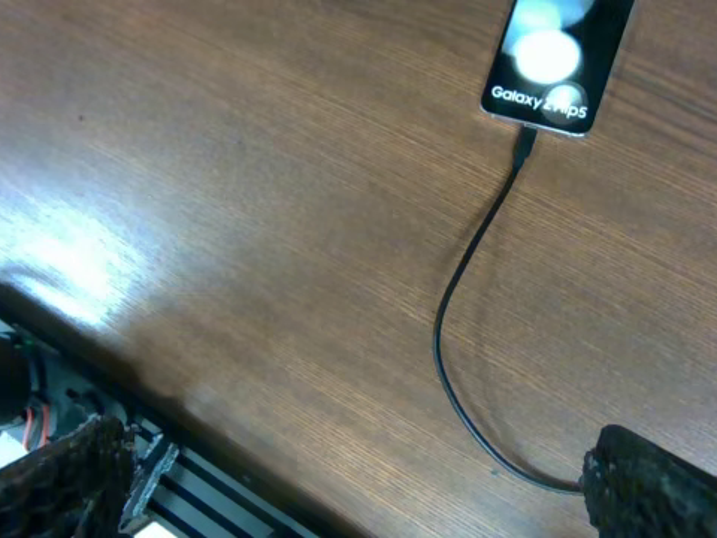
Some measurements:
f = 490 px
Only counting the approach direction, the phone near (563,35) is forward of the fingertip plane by 266 mm.
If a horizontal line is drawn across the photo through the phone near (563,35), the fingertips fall below it.
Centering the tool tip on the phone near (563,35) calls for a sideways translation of 124 mm right.
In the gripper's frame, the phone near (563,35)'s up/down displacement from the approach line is 79 mm up.
